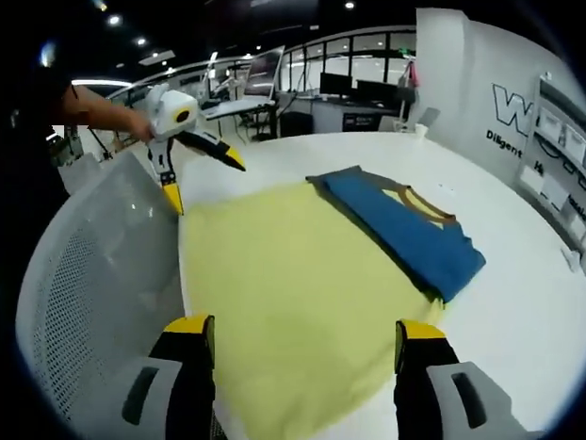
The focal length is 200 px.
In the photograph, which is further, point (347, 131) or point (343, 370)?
point (347, 131)

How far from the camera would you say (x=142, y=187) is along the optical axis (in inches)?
10.34

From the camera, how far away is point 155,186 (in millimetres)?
309

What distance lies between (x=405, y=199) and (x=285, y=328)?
0.322 metres

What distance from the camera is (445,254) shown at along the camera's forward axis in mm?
225

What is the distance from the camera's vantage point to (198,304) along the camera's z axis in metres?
0.193

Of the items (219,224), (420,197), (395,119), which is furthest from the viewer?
(395,119)

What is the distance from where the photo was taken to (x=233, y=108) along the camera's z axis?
656 mm

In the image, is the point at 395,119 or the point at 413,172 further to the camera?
the point at 395,119

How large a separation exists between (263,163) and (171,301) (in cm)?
38.8

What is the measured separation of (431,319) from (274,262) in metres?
0.196

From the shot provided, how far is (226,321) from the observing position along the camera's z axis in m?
0.179

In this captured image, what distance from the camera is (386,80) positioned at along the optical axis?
278.5cm

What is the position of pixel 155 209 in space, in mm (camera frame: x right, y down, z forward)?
(-232, -20, 280)

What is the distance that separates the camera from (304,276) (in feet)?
0.738

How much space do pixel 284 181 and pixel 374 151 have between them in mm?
363

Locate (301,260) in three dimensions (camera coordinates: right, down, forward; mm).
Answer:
(11, 50, 244)

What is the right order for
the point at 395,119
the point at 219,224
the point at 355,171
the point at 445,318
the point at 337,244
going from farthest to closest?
the point at 395,119, the point at 355,171, the point at 219,224, the point at 337,244, the point at 445,318

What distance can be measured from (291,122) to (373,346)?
283.2 centimetres

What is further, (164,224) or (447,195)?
(447,195)

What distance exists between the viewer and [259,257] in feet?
0.815

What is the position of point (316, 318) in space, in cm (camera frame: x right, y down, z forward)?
(2.3, 9.9, 18.2)

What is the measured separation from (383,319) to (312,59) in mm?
6151
